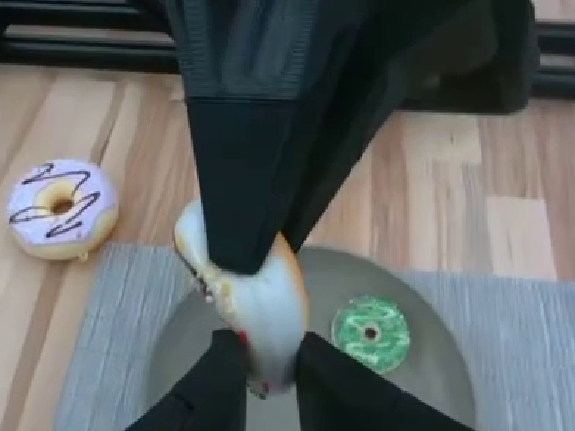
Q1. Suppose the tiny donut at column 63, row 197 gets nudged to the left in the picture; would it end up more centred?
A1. No

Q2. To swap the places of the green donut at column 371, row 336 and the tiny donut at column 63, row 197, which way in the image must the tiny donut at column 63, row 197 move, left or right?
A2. Right

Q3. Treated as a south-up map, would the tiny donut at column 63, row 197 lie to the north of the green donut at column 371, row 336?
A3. No

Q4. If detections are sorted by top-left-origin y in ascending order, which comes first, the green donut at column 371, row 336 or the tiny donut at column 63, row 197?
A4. The tiny donut

